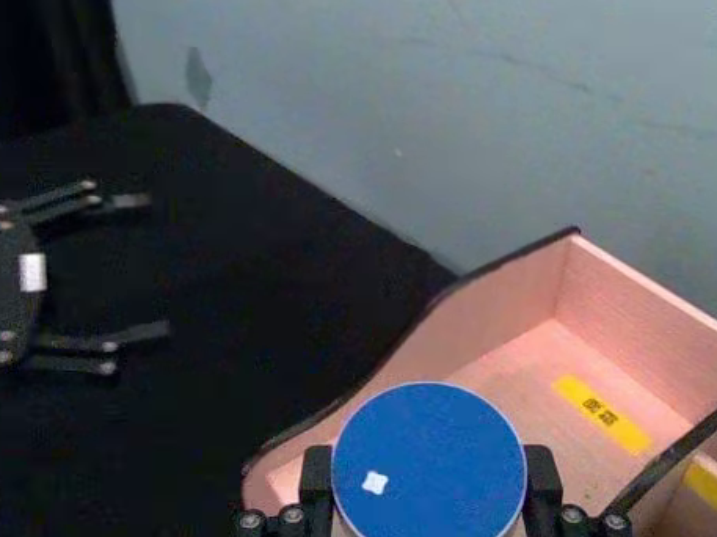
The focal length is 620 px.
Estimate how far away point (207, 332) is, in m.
0.45
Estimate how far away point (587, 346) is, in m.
0.32
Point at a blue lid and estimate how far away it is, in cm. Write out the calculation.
Position in the image: (429, 460)
Endpoints: (333, 473), (526, 473)
Apparent span = 526 - 333 = 193 px
Actual span ~ 4.5 cm
Distance from the camera = focal length * actual span / apparent span = 620 * 4.5 / 193 = 14.5 cm
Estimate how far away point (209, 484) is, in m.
0.35
